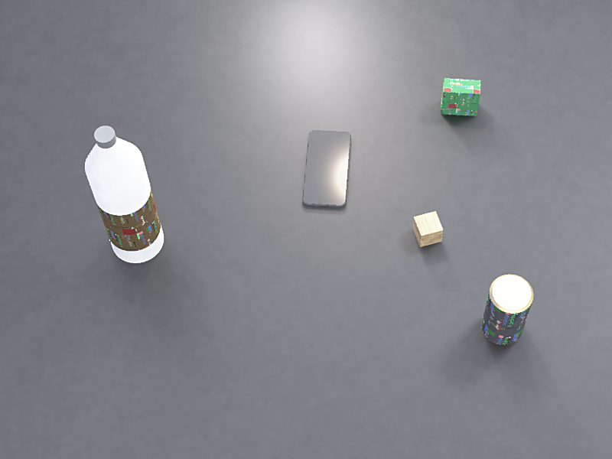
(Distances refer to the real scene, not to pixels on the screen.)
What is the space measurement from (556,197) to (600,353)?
0.29 metres

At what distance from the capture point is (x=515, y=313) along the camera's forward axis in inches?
66.85

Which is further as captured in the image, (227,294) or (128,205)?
(227,294)

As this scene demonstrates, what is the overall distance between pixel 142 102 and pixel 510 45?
687mm

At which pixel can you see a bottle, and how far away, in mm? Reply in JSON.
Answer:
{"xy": [124, 196], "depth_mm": 1718}

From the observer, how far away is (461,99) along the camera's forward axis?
6.516 feet

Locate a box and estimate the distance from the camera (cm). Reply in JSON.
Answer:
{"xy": [460, 97], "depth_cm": 198.2}

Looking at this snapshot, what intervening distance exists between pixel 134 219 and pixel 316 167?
1.174 feet

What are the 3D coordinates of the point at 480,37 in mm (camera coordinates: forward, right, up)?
(2116, 325, 358)

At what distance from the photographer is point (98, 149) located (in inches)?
65.56

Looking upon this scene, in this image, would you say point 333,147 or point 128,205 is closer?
point 128,205

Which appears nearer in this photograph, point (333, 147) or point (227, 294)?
point (227, 294)

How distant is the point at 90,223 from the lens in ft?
6.35

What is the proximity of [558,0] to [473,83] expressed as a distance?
0.31 meters

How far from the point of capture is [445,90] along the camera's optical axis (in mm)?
1974

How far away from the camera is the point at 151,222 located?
1822mm

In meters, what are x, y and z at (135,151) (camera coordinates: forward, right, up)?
(1.708, -0.258, 0.118)

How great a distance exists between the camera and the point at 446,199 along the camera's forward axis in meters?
1.94

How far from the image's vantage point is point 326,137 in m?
2.00
